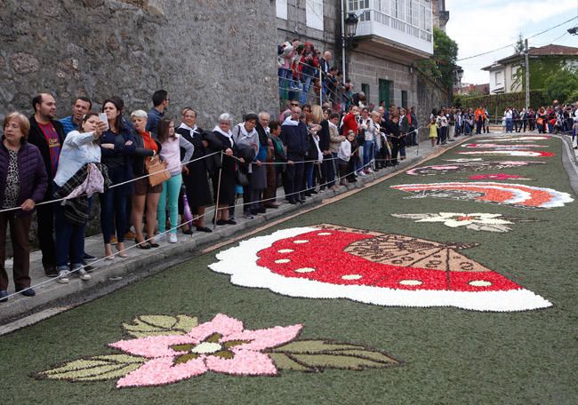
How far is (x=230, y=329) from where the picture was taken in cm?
461

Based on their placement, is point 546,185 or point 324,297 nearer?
point 324,297

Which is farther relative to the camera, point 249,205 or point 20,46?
point 249,205

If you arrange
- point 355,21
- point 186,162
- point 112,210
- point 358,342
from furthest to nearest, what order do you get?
point 355,21 > point 186,162 > point 112,210 > point 358,342

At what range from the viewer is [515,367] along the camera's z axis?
3688 millimetres

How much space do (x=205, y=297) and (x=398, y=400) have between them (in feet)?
8.65

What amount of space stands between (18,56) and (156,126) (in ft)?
6.29

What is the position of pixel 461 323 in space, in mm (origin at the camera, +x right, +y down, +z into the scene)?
(1303, 914, 4508)

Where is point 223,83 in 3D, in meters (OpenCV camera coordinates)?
(-1.29, -2.36, 11.82)

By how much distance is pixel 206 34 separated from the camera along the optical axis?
37.1 ft

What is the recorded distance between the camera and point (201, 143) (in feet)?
29.0

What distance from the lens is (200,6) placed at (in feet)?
36.5

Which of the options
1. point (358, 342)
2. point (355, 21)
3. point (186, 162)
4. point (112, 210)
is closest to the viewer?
point (358, 342)

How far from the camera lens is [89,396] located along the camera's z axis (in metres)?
3.53

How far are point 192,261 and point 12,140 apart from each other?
244 cm

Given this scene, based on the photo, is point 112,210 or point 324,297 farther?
point 112,210

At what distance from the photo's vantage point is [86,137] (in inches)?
237

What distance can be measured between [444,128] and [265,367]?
2426cm

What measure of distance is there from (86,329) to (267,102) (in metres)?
9.32

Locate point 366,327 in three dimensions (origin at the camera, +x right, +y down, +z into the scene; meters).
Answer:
(0.59, 0.94, 4.50)

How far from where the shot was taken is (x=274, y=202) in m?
11.0

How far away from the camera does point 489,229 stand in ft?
26.3

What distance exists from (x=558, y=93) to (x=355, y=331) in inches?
1910
